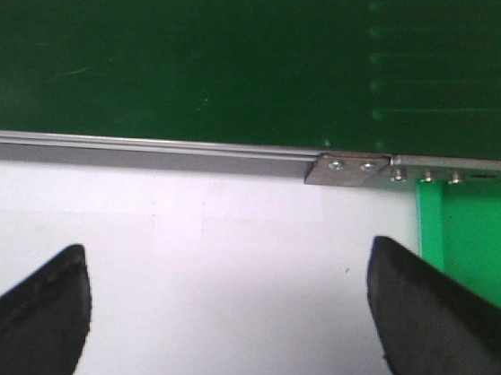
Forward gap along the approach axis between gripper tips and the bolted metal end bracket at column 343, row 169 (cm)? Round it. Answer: approximately 12 cm
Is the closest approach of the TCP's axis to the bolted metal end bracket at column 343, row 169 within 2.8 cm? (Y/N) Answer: N
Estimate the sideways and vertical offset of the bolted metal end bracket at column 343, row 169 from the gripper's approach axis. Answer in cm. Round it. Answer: 6 cm to the right, then 2 cm down
